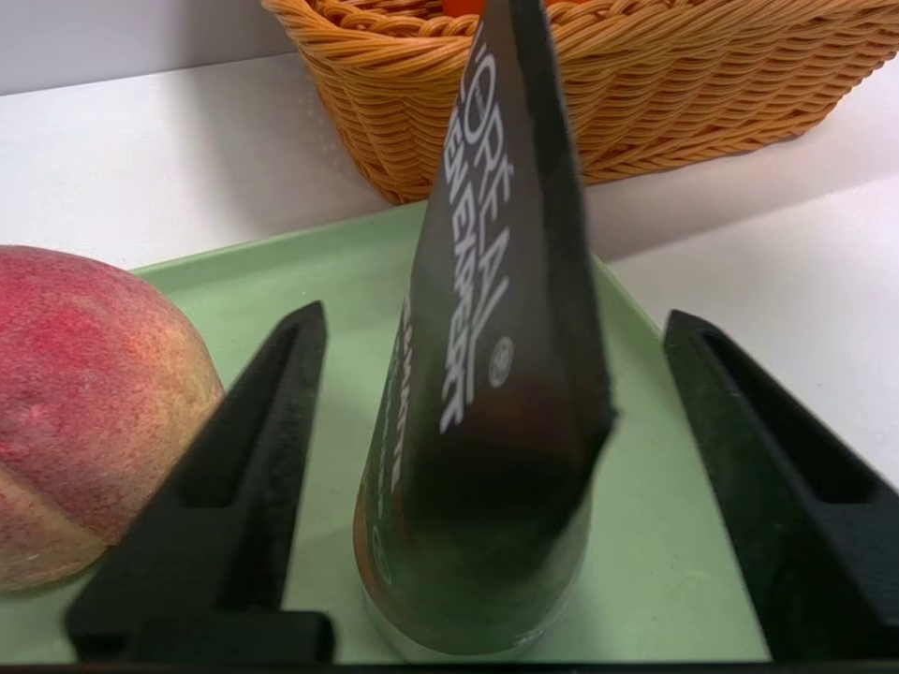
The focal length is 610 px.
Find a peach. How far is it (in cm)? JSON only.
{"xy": [34, 382], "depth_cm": 10.2}
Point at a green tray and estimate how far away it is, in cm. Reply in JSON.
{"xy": [658, 605], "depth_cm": 14.8}
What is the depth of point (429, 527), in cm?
7.1
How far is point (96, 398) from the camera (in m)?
0.108
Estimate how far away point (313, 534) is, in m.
0.155
